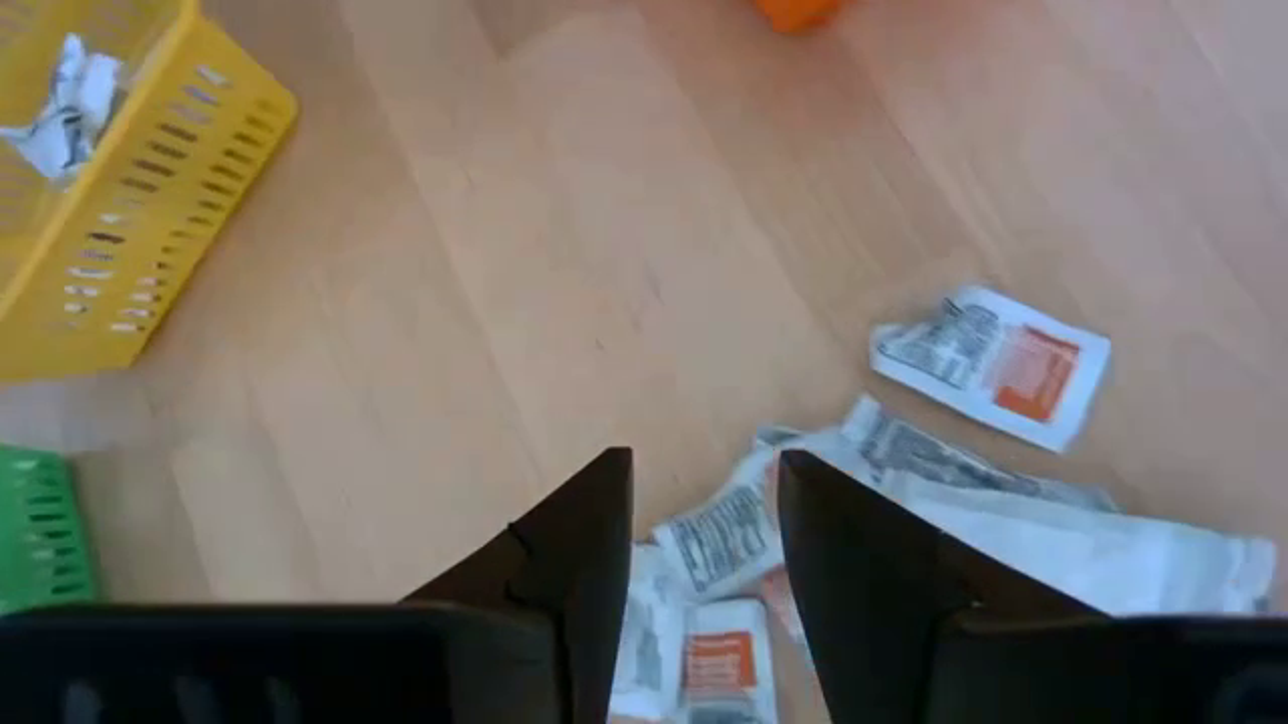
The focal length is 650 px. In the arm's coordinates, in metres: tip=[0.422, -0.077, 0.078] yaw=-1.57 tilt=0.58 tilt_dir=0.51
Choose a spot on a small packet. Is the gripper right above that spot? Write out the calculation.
Small packet: at (727, 644)
Where the gripper would land: (770, 476)
Gap right in the image ≈ -0.013 m
Gap up in the image ≈ -0.046 m
Image right, in the arm's axes = (cos(yaw), sin(yaw)) = (cos(-1.57), sin(-1.57)) = (0.001, -1.000)
Image up, in the arm's axes = (-sin(yaw), cos(yaw)) = (1.000, 0.001)
Move = gap right · image right + gap up · image up = -0.013 · (0.001, -1.000) + (-0.046) · (1.000, 0.001) = (-0.046, 0.013) m
Target = tip + move = (0.422, -0.077) + (-0.046, 0.013) = (0.376, -0.064) m
Length of the move = √((-0.046)² + 0.013²) = 0.048 m
Lined up (within 0.02 m)? 0.048 ≥ 0.02, so no
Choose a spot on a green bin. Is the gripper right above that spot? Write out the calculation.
Green bin: at (47, 562)
Where the gripper would land: (770, 476)
Gap right in the image ≈ -0.260 m
Gap up in the image ≈ -0.033 m
Image right, in the arm's axes = (cos(yaw), sin(yaw)) = (cos(-1.57), sin(-1.57)) = (0.001, -1.000)
Image up, in the arm's axes = (-sin(yaw), cos(yaw)) = (1.000, 0.001)
Move = gap right · image right + gap up · image up = -0.260 · (0.001, -1.000) + (-0.033) · (1.000, 0.001) = (-0.033, 0.260) m
Target = tip + move = (0.422, -0.077) + (-0.033, 0.260) = (0.389, 0.183) m
Length of the move = √((-0.033)² + 0.260²) = 0.262 m
Lined up (within 0.02 m)? 0.262 ≥ 0.02, so no
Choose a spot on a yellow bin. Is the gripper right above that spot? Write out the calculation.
Yellow bin: at (105, 238)
Where the gripper would land: (770, 476)
Gap right in the image ≈ -0.202 m
Gap up in the image ≈ 0.074 m
Image right, in the arm's axes = (cos(yaw), sin(yaw)) = (cos(-1.57), sin(-1.57)) = (0.001, -1.000)
Image up, in the arm's axes = (-sin(yaw), cos(yaw)) = (1.000, 0.001)
Move = gap right · image right + gap up · image up = -0.202 · (0.001, -1.000) + 0.074 · (1.000, 0.001) = (0.074, 0.202) m
Target = tip + move = (0.422, -0.077) + (0.074, 0.202) = (0.496, 0.125) m
Length of the move = √(0.074² + 0.202²) = 0.215 m
Lined up (within 0.02 m)? 0.215 ≥ 0.02, so no
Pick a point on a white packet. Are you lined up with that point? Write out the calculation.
White packet: at (999, 360)
Where the gripper would land: (770, 476)
Gap right in the image ≈ 0.059 m
Gap up in the image ≈ 0.029 m
Image right, in the arm's axes = (cos(yaw), sin(yaw)) = (cos(-1.57), sin(-1.57)) = (0.001, -1.000)
Image up, in the arm's axes = (-sin(yaw), cos(yaw)) = (1.000, 0.001)
Move = gap right · image right + gap up · image up = 0.059 · (0.001, -1.000) + 0.029 · (1.000, 0.001) = (0.029, -0.059) m
Target = tip + move = (0.422, -0.077) + (0.029, -0.059) = (0.451, -0.136) m
Length of the move = √(0.029² + (-0.059)²) = 0.066 m
Lined up (within 0.02 m)? 0.066 ≥ 0.02, so no
